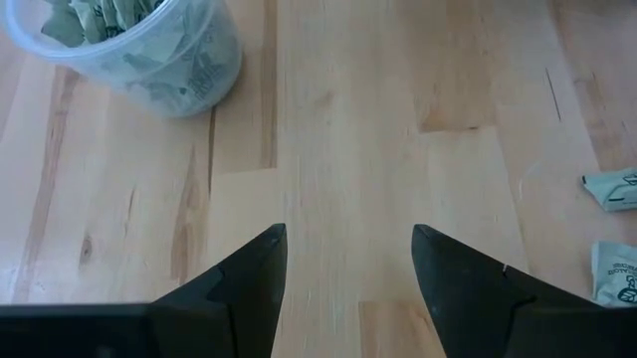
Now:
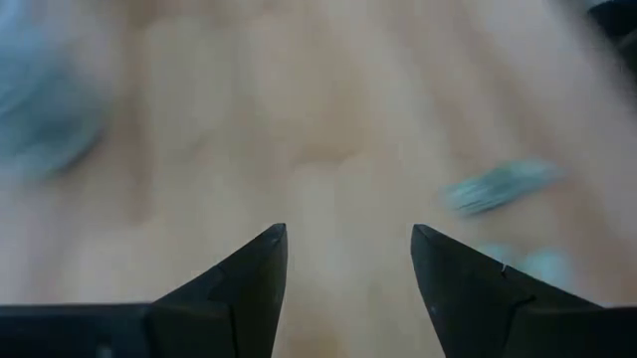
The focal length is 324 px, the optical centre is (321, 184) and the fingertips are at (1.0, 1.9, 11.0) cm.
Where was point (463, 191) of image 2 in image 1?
[614, 184]
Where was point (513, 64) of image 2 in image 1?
out of view
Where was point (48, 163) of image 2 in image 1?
[195, 107]
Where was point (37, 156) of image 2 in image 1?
[187, 100]
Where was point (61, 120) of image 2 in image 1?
[207, 70]
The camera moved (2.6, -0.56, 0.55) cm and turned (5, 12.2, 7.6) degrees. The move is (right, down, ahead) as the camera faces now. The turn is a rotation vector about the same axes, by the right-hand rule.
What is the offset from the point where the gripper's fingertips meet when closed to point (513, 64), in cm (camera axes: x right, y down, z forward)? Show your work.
Match in image 1: out of view, so can't triangulate
Depth ≈ 21.7 cm
Right of the camera ≈ 13.0 cm
Down from the camera ≈ -8.2 cm
Offset = (right, down, depth) − fingertips = (13.0, -8.2, 21.7) − (1.0, 1.9, 11.0) = (12.0, -10.1, 10.7) cm
Between the fingers? no
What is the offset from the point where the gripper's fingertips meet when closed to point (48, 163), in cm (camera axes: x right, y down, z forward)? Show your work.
Match in image 1: (195, 107)
Lens distortion: small
Corrected for the turn = (195, 107) rotated by (-5, -12.2, -7.6) degrees = (101, 153)
Parallax in x = 101 − 48 = 53 px
Pixels from centre = 101 − 321 = -220 px
Depth = (focal length × move right − pixels from centre × move ahead) ÷ parallax = (324 × 2.6 − (-220) × 0.55) ÷ 53 = (842.4 − (-121)) ÷ 53 = 963.4 ÷ 53 = 18.2 cm
Right of the camera ≈ -15.6 cm
Down from the camera ≈ -1.2 cm
Offset = (right, down, depth) − fingertips = (-15.6, -1.2, 18.2) − (1.0, 1.9, 11.0) = (-16.6, -3.1, 7.2) cm
Between the fingers? no
